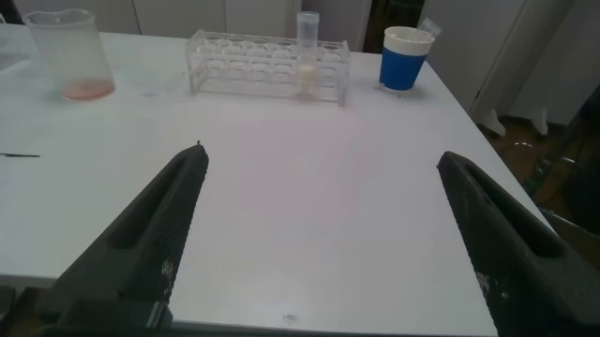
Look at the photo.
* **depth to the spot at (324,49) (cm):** 47.7
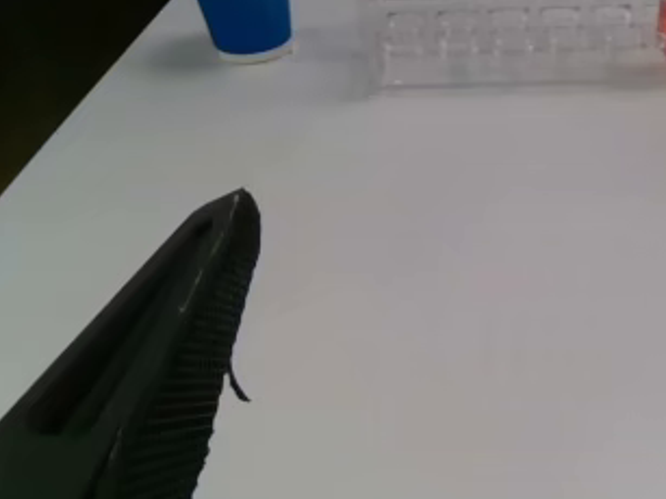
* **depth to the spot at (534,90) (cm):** 45.6
